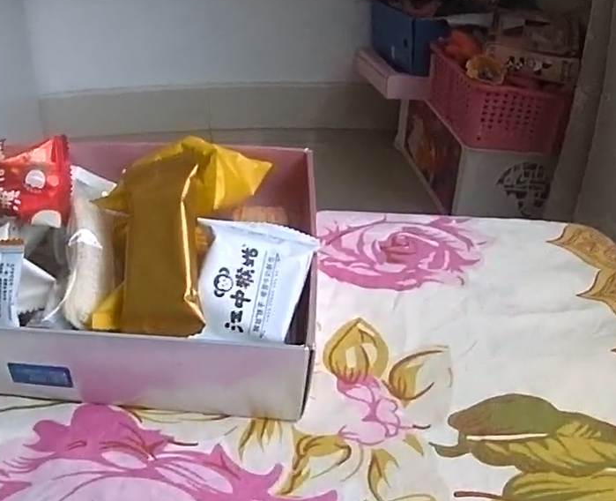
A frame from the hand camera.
> Between point (164, 419) and point (166, 370), what's the distance in cm?
Around 2.8cm
> How far is point (223, 242) from me, looking through this camera in cm?
Around 31.0cm
> Range to point (164, 419) in cm?
Around 29.5cm
> How far off is point (128, 266) from whoever took this picture in cm?
Around 30.5cm
> For this image, determine the depth of point (166, 370). Report lengths in cm.
Around 28.4cm
> Which one is deeper in the image, point (22, 497) or point (108, 193)?
Point (108, 193)
